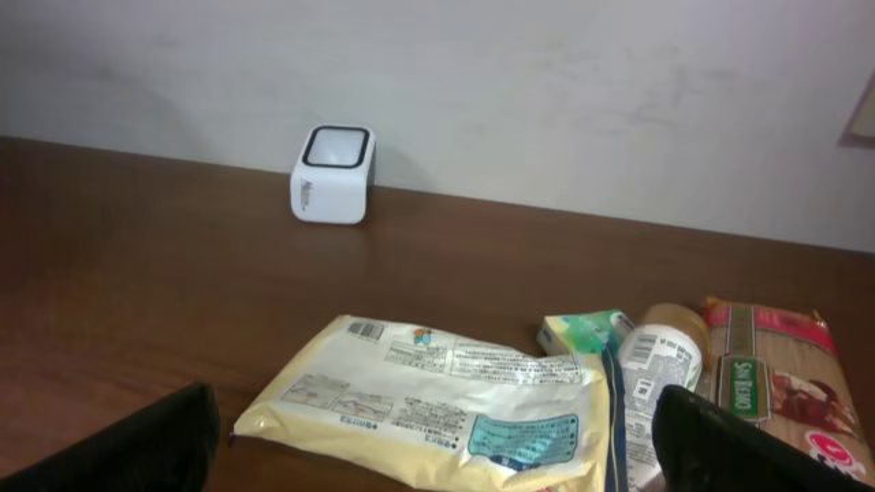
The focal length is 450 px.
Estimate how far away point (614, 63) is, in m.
0.522
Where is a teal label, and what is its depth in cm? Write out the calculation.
Pixel: (536, 443)
Edges: (469, 443), (576, 442)
Size in the image = sqrt((576 - 469)**2 + (443 - 442)**2) = 107 px
Real size ~ 5.6 cm
Depth = focal length * real size / size in the image = 450 * 5.6 / 107 = 23.6 cm
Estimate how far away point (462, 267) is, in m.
0.475
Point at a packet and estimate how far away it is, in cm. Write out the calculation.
Pixel: (457, 414)
Edges: (267, 385), (622, 434)
Size in the image = sqrt((622 - 267)**2 + (434 - 385)**2) = 358 px
Real size ~ 21.0 cm
Depth = focal length * real size / size in the image = 450 * 21.0 / 358 = 26.4 cm
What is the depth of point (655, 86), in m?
0.524
